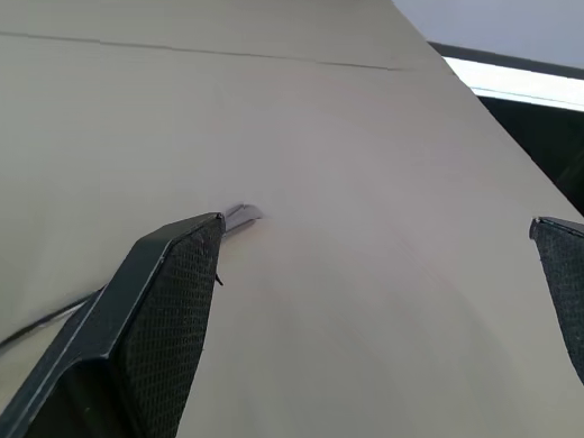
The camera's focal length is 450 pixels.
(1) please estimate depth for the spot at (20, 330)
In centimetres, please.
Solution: 15.8
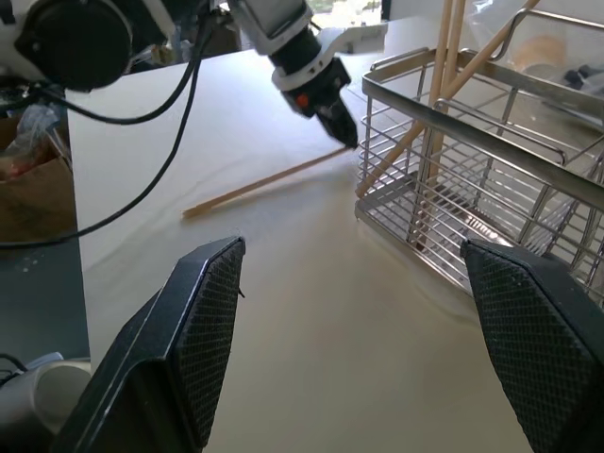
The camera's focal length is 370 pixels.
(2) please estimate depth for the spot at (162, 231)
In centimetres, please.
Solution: 35.8
